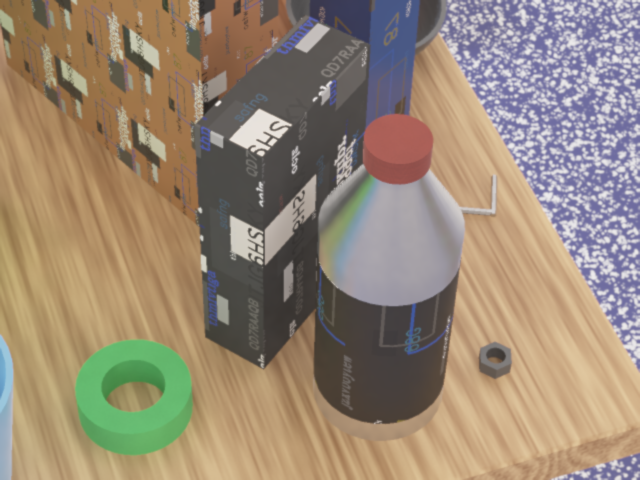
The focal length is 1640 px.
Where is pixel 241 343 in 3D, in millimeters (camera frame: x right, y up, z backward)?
(-40, -53, -846)

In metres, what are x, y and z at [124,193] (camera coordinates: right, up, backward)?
(-0.111, 0.026, -0.930)

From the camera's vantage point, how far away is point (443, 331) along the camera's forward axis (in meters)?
0.78

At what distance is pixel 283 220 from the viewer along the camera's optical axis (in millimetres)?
784

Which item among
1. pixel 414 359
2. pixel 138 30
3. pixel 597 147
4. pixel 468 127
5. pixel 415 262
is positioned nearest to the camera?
pixel 415 262

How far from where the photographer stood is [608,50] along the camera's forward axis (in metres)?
2.38

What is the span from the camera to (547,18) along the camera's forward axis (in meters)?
2.42

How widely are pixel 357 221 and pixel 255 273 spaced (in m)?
0.09

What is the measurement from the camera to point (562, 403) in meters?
0.84

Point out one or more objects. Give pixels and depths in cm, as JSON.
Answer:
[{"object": "bottle", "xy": [386, 287], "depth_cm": 73.2}, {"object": "box", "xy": [275, 183], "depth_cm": 75.6}]

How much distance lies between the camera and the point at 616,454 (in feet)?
2.79

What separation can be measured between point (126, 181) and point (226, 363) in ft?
0.47

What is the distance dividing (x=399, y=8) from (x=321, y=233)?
0.18 metres

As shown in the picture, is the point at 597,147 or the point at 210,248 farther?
the point at 597,147

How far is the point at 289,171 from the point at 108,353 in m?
0.15

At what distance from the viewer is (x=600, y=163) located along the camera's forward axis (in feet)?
7.31

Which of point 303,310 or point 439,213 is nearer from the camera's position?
point 439,213

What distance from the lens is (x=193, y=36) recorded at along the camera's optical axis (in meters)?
0.80
